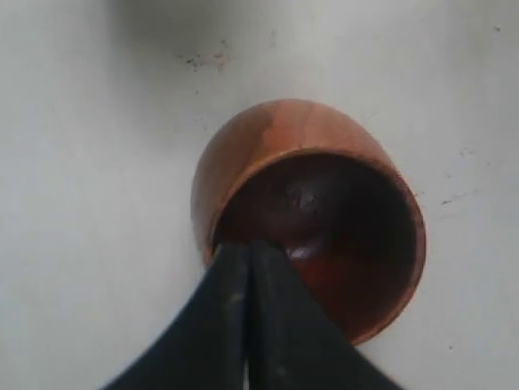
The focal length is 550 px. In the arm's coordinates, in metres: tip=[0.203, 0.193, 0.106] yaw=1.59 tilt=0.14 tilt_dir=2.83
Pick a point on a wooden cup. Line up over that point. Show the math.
Wooden cup: at (292, 175)
Going straight down, the gripper lands at: (236, 149)
Gap right in the picture: about 0.023 m
Gap up in the picture: about -0.007 m
Picture right, in the arm's axes = (cos(yaw), sin(yaw)) = (cos(1.59), sin(1.59)) = (-0.019, 1.000)
Picture up, in the arm's axes = (-sin(yaw), cos(yaw)) = (-1.000, -0.019)
Move = gap right * picture right + gap up * picture up = 0.023 * (-0.019, 1.000) + (-0.007) * (-1.000, -0.019) = (0.007, 0.023) m
New position = tip + move = (0.203, 0.193) + (0.007, 0.023) = (0.210, 0.216) m
Distance to move = sqrt(0.007^2 + 0.023^2) = 0.024 m
Lined up to begin with (within 0.02 m)? 0.024 >= 0.02, so no
